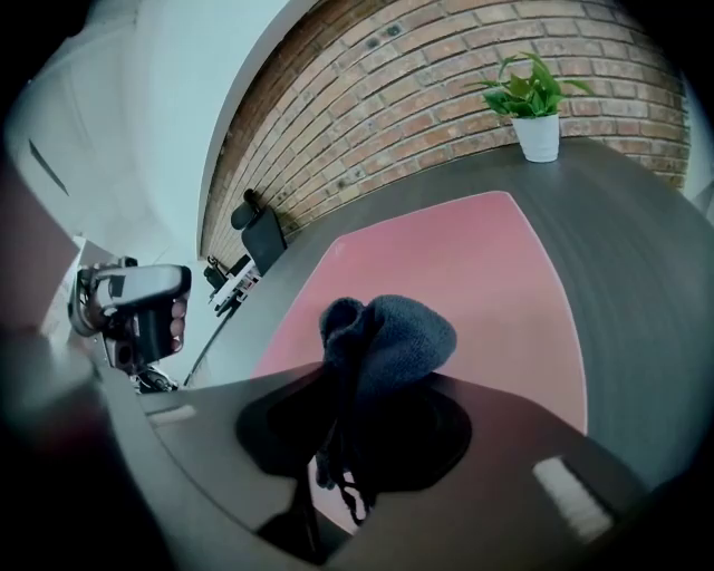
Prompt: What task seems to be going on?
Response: Handling a piece of dark fabric

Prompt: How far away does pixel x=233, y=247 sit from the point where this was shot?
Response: 167.5 cm

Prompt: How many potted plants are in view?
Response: There is one potted plant.

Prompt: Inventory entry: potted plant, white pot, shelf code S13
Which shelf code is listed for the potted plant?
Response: S13

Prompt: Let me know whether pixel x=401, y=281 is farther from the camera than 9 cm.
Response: yes

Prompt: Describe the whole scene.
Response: A dark, soft fabric item is at the gripper, over a pink mat on a dark grey table. A leafy green plant in a white pot stands at the back of the table, in front of a brick wall. On the left, a hand can be seen by a grey and black device, with a dark chair further back.

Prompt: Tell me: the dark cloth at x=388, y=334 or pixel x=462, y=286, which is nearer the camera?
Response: the dark cloth at x=388, y=334

